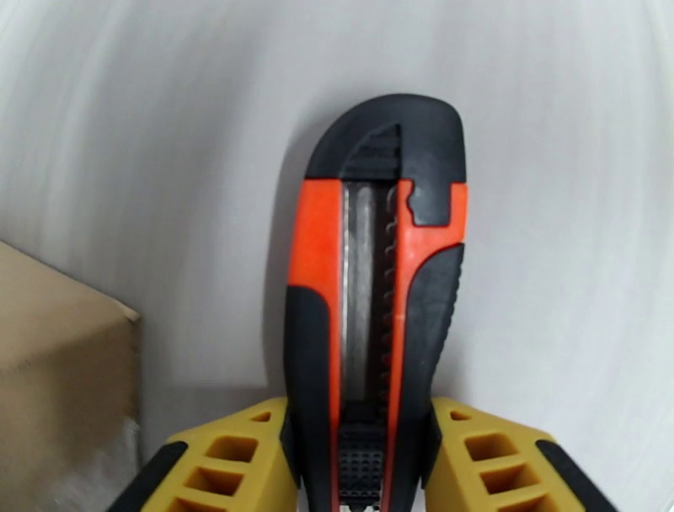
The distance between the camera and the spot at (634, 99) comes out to 0.087 m.
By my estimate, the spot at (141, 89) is 0.089 m from the camera.
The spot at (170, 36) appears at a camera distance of 0.088 m.
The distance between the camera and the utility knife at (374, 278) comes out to 0.081 m.
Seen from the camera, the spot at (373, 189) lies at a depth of 0.078 m.
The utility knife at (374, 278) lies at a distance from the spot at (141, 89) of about 0.094 m.
